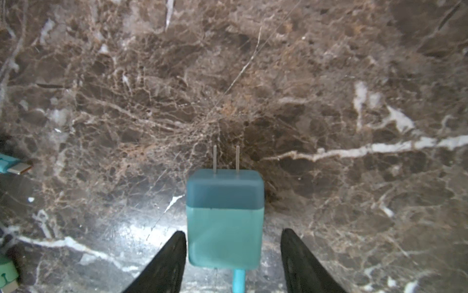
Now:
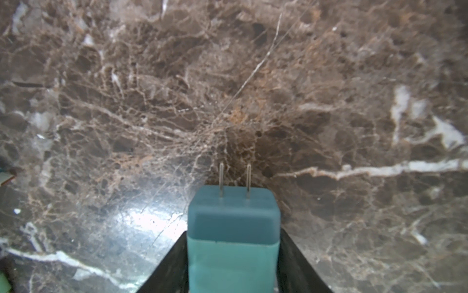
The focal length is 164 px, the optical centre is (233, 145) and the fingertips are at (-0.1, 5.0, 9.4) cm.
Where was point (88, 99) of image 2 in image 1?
[102, 97]
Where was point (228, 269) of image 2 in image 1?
[221, 233]
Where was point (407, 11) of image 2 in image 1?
[358, 24]
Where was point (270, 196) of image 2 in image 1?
[256, 174]
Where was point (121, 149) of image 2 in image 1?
[128, 139]
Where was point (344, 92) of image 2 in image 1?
[315, 88]
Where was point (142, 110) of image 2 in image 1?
[147, 106]
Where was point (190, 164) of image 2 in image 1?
[188, 152]
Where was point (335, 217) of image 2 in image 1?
[314, 195]
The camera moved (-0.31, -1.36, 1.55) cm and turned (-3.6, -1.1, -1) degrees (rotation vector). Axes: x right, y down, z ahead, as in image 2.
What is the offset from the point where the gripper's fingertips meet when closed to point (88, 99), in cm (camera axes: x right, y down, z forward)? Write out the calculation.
Match in image 1: (102, 97)
Lens distortion: small
Without the rotation = (102, 97) rotated by (3.6, 1.1, 1) degrees = (105, 84)
Shift in x = 105 − 88 = 17 px
Pixels from centre = 105 − 233 = -128 px
Depth = (focal length × move right − pixels from centre × move ahead) ÷ shift = (164 × (-0.31) − (-128) × 1.55) ÷ 17 = (-50.84 − (-198.4)) ÷ 17 = 147.56 ÷ 17 = 8.7 cm
Right of the camera = (x − centre x) × depth ÷ focal length = (88 − 233) × 8.7 ÷ 164 = -7.7 cm
Down from the camera = (y − centre y) × depth ÷ focal length = (99 − 145) × 8.7 ÷ 164 = -2.4 cm
Offset = (right, down, depth) − fingertips = (-7.7, -2.4, 8.7) − (-0.1, 5.0, 9.4) = (-7.6, -7.4, -0.7) cm
Would closing now pinch that exact spot? no
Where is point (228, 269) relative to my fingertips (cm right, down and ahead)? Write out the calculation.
Match in image 1: (221, 233)
Lens distortion: small
Without the rotation = (221, 233) rotated by (3.6, 1.1, 1) degrees = (223, 220)
Shift in y = 220 − 269 = -49 px
Pixels from centre = 220 − 145 = 75 px
Depth = (focal length × move down − pixels from centre × move ahead) ÷ shift = (164 × (-1.36) − 75 × 1.55) ÷ (-49) = (-223.04 − 116.25) ÷ (-49) = -339.29 ÷ (-49) = 6.9 cm
Right of the camera ≈ -0.2 cm
Down from the camera ≈ 4.9 cm
Offset = (right, down, depth) − fingertips = (-0.2, 4.9, 6.9) − (-0.1, 5.0, 9.4) = (-0.1, -0.1, -2.5) cm
Would closing now pinch that exact spot? maybe
